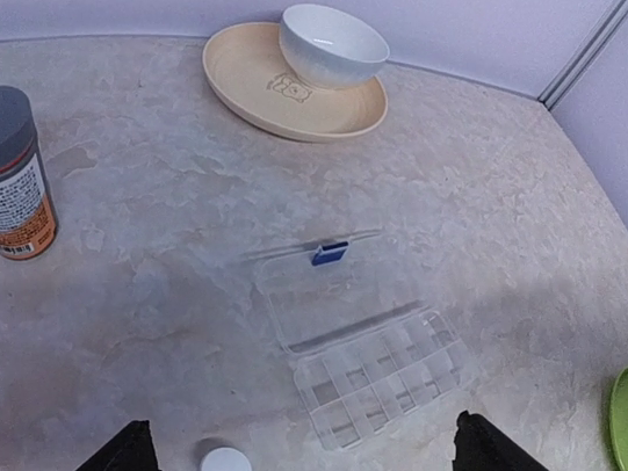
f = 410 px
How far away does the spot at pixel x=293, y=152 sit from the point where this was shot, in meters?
Approximately 0.368 metres
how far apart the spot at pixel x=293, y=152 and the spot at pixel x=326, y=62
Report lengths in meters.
Approximately 0.096 metres
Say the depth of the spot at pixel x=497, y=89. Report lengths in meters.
Approximately 0.639 metres
